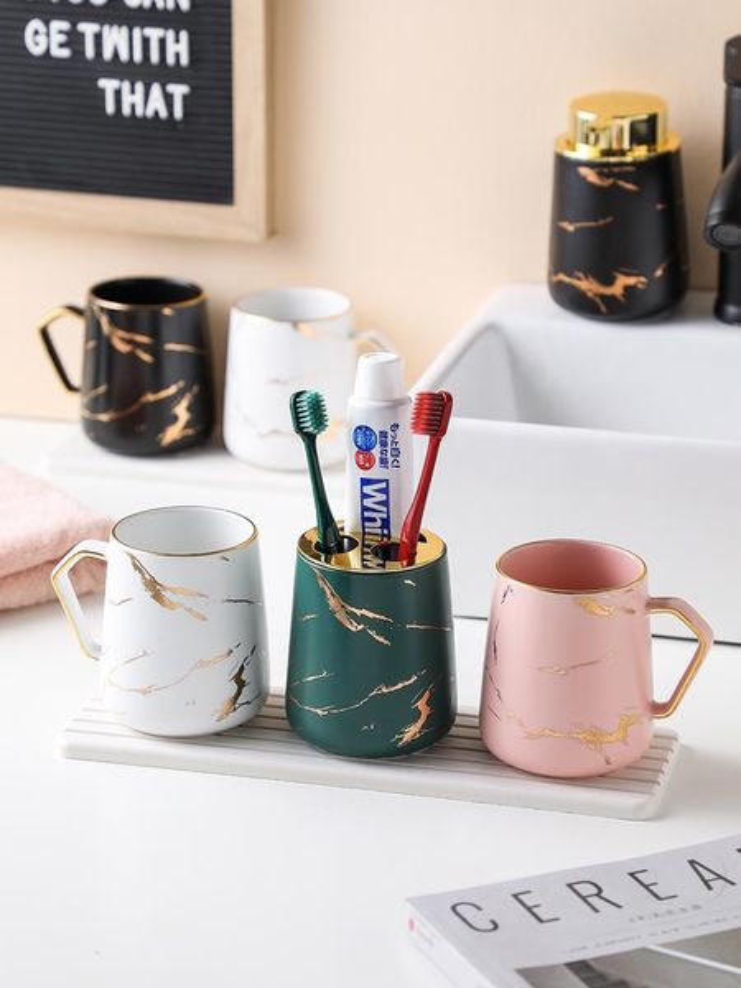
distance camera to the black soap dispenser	1.75m
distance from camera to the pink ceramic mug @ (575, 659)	1.37m
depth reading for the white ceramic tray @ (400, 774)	1.41m
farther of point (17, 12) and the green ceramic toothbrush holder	Point (17, 12)
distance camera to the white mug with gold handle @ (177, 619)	1.41m
